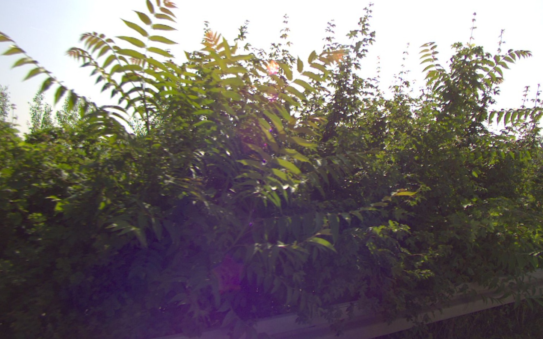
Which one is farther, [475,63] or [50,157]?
[475,63]

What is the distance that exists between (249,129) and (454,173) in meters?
1.71

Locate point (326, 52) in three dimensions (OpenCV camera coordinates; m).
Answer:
(0.35, -0.71, 2.42)

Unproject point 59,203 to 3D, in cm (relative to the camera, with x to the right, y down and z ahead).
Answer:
(-115, 18, 196)

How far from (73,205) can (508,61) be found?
3147 mm

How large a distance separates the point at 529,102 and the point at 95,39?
4010 mm

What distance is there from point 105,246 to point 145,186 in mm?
372

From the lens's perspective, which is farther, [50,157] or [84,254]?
[50,157]

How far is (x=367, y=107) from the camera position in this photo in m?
2.89

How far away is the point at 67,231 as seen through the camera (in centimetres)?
183

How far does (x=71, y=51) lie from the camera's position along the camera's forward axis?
6.45ft

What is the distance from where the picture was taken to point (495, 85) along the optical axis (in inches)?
123

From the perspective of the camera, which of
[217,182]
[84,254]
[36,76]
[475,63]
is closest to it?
[36,76]

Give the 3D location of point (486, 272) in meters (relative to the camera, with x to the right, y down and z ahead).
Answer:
(1.50, 0.69, 2.62)

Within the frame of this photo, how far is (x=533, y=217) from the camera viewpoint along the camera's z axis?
3.18 m

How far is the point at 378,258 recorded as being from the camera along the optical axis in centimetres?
187

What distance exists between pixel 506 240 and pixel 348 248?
154cm

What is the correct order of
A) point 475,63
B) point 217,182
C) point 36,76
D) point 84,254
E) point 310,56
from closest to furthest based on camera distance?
point 36,76 < point 84,254 < point 217,182 < point 310,56 < point 475,63

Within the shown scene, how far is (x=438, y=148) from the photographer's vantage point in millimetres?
2871

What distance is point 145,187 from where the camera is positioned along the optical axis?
194 centimetres

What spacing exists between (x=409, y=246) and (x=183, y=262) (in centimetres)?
131

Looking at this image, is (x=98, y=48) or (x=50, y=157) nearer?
(x=98, y=48)

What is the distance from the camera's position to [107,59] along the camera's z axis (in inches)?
70.3
